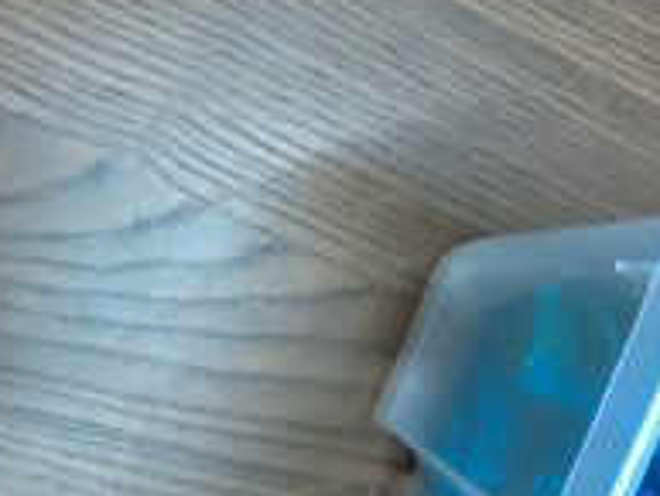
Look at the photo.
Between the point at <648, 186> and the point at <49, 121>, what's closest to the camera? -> the point at <49, 121>
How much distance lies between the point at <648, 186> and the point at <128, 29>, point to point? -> 179 millimeters
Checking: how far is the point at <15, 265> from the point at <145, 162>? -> 50 millimeters
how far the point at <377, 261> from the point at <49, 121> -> 112 millimeters
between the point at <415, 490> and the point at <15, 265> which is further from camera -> the point at <415, 490>
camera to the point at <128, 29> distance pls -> 330 millimeters
